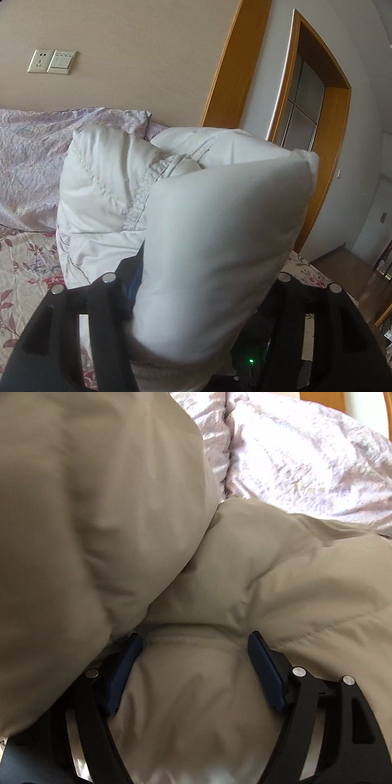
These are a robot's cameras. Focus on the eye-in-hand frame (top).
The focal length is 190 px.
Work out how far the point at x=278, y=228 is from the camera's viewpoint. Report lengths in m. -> 0.068 m
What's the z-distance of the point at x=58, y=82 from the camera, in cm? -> 37.7 cm
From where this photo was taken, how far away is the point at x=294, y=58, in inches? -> 26.7 in
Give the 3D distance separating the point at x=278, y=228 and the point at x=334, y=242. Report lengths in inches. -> 126.1 in
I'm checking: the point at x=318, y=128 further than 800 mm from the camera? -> yes
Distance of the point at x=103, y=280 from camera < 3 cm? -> no
